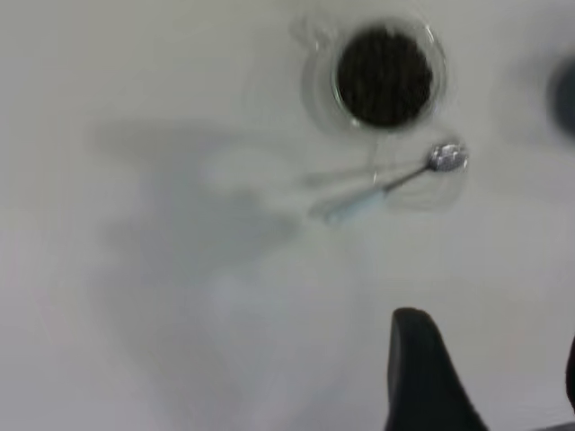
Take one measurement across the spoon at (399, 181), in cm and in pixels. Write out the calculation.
Real size ≈ 14.5 cm
Edge pixels: (324, 219), (465, 148)
Size in the image = √((465 - 324)² + (219 - 148)²) = 158 px
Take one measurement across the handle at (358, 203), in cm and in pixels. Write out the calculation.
Real size ≈ 6.4 cm
Edge pixels: (319, 216), (385, 195)
Size in the image = √((385 - 319)² + (216 - 195)²) = 69 px
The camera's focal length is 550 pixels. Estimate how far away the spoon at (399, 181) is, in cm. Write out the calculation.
Depth = focal length × real size / size in the image = 550 × 14.5 / 158 = 50.5 cm
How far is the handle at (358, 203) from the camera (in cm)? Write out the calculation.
Depth = focal length × real size / size in the image = 550 × 6.4 / 69 = 51.0 cm
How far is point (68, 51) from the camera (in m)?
0.457
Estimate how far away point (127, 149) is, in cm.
47.0
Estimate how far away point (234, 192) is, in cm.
48.5
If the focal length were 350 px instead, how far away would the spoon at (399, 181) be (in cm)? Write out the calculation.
Depth = focal length × real size / size in the image = 350 × 14.5 / 158 = 32.1 cm
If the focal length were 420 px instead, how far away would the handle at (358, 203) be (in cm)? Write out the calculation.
Depth = focal length × real size / size in the image = 420 × 6.4 / 69 = 39.0 cm
